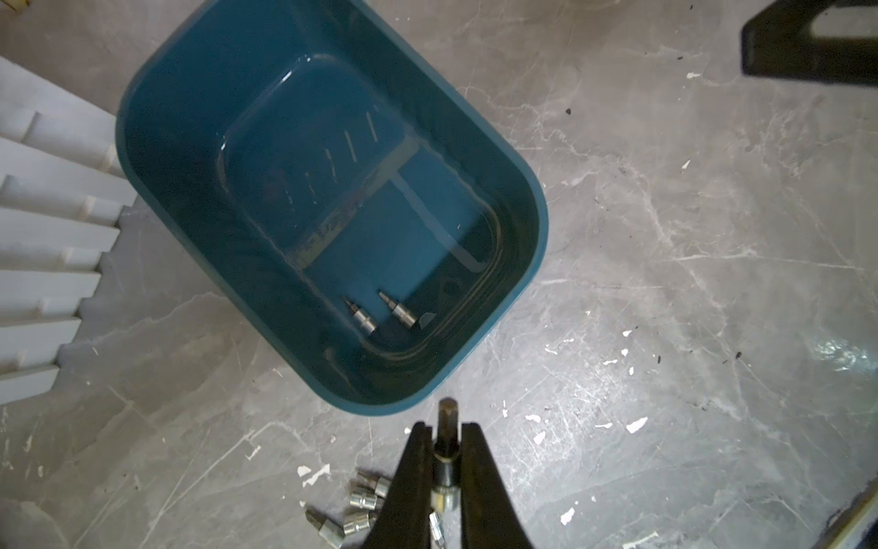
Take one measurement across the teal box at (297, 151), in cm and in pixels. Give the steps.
True size ≈ 24.6 cm
Edge pixels: (177, 29), (481, 339)
Size in pixels = √((481 − 177)² + (339 − 29)²) = 434 px
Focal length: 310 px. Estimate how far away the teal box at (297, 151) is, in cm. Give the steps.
Distance from the camera = focal length × true size ÷ size in pixels = 310 × 24.6 ÷ 434 = 17.6 cm
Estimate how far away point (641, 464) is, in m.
0.223
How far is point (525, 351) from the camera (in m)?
0.231
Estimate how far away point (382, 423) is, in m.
0.229
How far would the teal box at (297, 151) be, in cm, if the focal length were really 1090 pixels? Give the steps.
Distance from the camera = focal length × true size ÷ size in pixels = 1090 × 24.6 ÷ 434 = 61.8 cm
